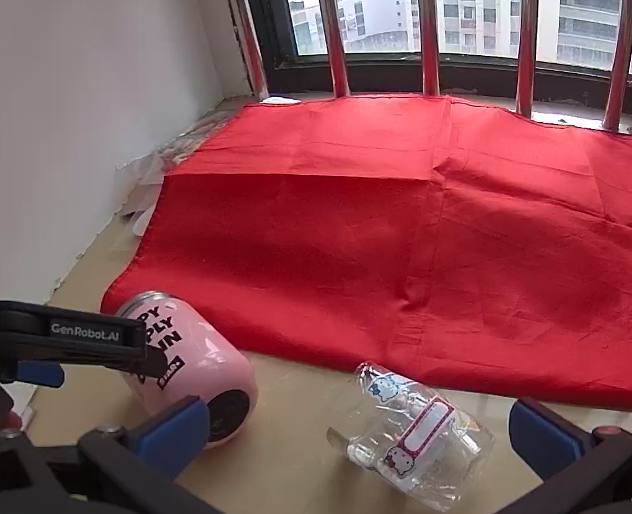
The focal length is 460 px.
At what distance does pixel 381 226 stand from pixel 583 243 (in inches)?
7.64

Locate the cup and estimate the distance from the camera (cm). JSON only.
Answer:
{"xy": [210, 378], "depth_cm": 28.8}

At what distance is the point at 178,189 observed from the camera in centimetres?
52.5

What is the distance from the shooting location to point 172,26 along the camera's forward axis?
0.658 m

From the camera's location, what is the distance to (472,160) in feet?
1.501

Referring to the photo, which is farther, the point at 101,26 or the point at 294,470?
the point at 101,26

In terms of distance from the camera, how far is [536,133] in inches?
20.55

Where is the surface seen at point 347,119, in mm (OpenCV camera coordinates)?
(38, -175, 568)

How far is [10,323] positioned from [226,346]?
0.164 m

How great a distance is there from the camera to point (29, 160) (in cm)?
46.0

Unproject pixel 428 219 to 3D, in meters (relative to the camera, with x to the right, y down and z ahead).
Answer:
(0.104, -0.035, 0.420)

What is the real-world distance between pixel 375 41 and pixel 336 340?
0.489 metres

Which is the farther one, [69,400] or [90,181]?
[90,181]

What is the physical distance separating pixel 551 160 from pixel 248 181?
339 mm

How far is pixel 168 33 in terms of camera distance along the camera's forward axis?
25.71 inches

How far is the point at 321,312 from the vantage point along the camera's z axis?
39.9cm

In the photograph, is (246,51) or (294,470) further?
(246,51)

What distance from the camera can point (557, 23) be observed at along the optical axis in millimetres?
527
